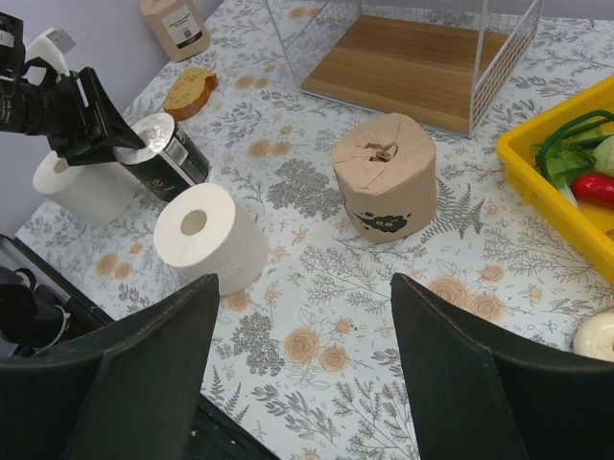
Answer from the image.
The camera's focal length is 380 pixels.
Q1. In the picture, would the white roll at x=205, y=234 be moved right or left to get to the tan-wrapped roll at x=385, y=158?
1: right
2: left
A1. 1: right

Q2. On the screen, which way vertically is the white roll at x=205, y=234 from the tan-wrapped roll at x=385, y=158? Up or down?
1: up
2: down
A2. 2: down

